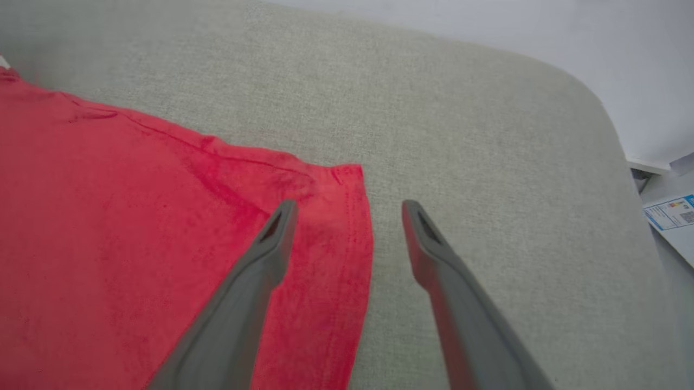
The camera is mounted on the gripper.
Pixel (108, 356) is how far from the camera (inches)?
5.1 inches
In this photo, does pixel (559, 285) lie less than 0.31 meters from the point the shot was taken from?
Yes
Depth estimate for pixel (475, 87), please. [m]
0.253 meters
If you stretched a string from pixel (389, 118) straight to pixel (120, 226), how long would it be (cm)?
19.9 centimeters
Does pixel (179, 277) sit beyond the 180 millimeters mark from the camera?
No
